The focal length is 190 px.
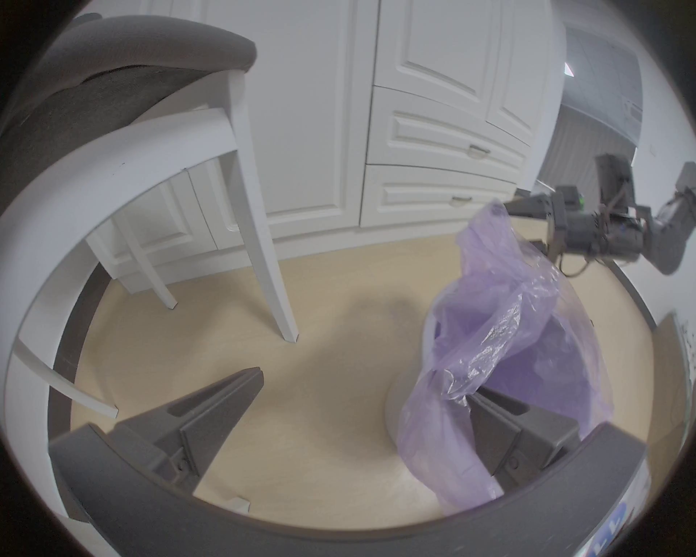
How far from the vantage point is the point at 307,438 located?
250 mm

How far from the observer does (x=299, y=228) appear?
48.5cm

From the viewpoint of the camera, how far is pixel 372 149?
1.282 ft

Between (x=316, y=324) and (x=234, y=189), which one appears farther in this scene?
(x=316, y=324)

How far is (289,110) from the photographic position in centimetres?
28.0

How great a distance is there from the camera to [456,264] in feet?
1.939

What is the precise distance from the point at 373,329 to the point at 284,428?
0.867 ft

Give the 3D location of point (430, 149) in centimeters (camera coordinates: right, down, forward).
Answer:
(22.6, -35.4, 42.7)

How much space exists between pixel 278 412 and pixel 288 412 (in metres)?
0.018

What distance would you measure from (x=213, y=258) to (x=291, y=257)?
0.228 metres

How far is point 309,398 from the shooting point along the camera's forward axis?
29.8 centimetres

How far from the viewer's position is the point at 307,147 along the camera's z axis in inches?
13.66

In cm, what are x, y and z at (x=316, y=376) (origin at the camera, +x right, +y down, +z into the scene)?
(-5.9, 18.3, 32.9)

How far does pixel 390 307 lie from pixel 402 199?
31.9 centimetres

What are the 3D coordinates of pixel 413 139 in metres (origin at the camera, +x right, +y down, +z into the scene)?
(0.168, -0.355, 0.396)

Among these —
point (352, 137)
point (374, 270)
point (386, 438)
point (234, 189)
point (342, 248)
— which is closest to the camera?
point (234, 189)

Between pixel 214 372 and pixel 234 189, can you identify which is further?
pixel 214 372

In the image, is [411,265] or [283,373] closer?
[283,373]

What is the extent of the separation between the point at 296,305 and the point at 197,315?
26.2 cm

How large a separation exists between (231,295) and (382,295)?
399 millimetres

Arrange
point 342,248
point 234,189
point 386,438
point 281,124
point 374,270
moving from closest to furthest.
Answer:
point 234,189, point 386,438, point 281,124, point 374,270, point 342,248

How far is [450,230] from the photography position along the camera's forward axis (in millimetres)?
706

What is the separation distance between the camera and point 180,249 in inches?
15.31
